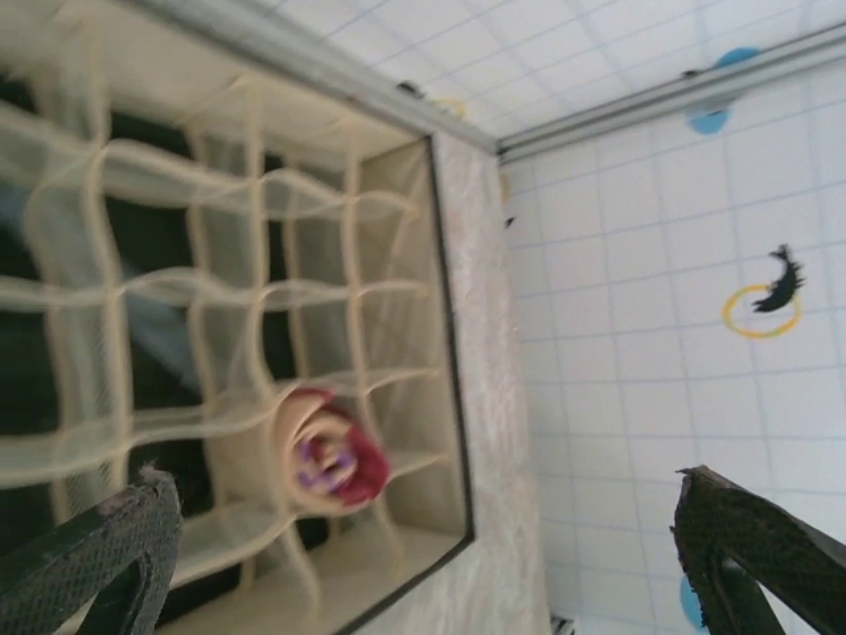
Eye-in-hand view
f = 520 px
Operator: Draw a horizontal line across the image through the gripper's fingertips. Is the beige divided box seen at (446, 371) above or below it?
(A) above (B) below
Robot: (A)
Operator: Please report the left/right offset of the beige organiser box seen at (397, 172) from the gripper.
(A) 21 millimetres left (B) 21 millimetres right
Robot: (A)
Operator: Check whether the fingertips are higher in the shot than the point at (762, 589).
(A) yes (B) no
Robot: (A)
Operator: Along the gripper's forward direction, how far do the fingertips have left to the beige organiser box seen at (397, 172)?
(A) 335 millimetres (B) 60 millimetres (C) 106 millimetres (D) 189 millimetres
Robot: (A)
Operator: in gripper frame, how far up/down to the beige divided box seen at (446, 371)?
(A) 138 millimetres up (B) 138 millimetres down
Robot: (B)
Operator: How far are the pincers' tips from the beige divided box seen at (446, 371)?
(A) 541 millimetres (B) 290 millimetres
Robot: (B)
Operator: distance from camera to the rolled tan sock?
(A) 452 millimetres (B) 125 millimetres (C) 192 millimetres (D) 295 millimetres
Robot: (D)
